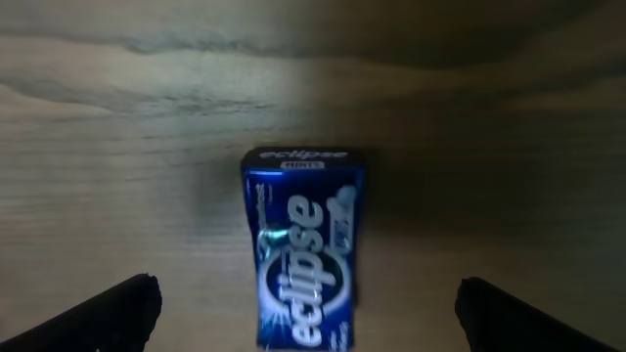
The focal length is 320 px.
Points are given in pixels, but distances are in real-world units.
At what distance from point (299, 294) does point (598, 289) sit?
13.1cm

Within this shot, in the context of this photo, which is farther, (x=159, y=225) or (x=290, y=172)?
(x=159, y=225)

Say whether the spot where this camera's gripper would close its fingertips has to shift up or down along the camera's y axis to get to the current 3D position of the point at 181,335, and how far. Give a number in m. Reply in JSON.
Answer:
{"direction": "down", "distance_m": 0.043}

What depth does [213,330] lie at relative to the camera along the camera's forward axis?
5.77 inches

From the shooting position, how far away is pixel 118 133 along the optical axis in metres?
0.11

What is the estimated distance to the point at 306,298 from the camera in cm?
11.2

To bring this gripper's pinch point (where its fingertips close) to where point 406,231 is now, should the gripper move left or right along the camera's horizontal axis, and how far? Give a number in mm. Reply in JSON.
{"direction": "right", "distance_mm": 38}

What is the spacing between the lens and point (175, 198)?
0.12m

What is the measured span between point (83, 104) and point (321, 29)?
8.5 cm

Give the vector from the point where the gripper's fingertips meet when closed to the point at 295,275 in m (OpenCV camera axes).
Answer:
(-0.006, 0.002, 0.009)

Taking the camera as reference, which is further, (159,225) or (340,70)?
(159,225)

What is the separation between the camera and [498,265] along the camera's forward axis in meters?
0.13

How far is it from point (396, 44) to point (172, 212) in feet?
0.33

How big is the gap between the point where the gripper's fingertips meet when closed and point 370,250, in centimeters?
4.0

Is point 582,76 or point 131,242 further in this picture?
point 131,242

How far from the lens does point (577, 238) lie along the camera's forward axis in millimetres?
129

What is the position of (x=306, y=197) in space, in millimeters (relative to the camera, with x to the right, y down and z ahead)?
(-1, 5, 98)

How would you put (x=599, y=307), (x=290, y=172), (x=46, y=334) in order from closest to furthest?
1. (x=46, y=334)
2. (x=290, y=172)
3. (x=599, y=307)

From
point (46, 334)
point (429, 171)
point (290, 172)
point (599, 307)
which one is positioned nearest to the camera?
point (46, 334)

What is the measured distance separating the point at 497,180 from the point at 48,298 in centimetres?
19.5

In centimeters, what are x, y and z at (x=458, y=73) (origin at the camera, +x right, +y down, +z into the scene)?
(4.9, -3.5, 10.6)

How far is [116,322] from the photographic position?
0.08 metres

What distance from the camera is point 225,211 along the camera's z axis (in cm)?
12.5

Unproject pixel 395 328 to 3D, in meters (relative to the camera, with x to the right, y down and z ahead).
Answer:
(0.039, 0.068, 0.146)

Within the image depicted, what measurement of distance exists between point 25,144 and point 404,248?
0.15 meters

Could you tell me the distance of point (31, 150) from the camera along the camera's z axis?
116 millimetres

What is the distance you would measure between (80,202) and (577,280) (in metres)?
0.21
